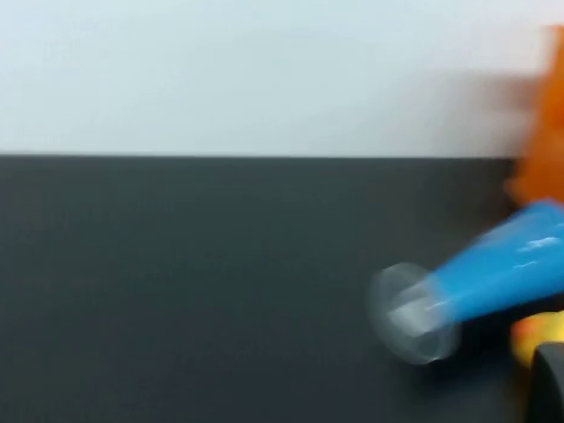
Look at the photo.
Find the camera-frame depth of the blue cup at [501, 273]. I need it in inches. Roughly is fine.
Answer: Estimated at 15 inches.
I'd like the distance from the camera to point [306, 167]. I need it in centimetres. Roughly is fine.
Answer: It's about 54 centimetres away.
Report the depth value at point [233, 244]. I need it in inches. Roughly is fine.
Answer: Its depth is about 17 inches.
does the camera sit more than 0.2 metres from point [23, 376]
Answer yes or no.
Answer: yes
